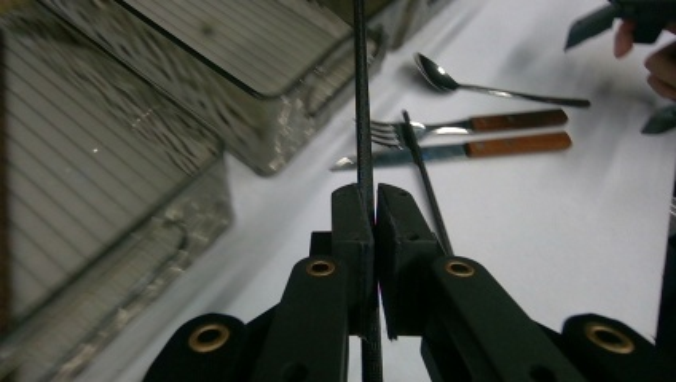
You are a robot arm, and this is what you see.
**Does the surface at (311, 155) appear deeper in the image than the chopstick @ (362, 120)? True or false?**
True

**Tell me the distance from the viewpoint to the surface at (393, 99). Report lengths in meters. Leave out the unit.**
0.284

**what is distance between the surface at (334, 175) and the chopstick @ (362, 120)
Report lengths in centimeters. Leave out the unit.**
12.4

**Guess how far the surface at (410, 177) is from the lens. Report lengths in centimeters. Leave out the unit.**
25.2

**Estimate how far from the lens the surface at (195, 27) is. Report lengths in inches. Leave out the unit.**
11.0

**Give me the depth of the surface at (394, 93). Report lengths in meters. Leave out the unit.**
0.288

